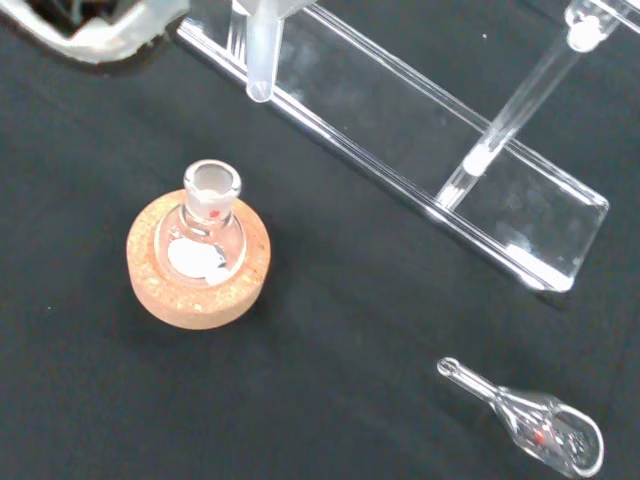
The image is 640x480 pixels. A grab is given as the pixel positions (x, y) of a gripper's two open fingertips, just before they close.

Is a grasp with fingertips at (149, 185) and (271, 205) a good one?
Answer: Yes

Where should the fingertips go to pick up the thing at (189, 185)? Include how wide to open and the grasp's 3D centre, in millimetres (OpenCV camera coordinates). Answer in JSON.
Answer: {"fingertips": [[150, 200], [266, 208]], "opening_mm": 63, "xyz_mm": [-62, -20, 336]}

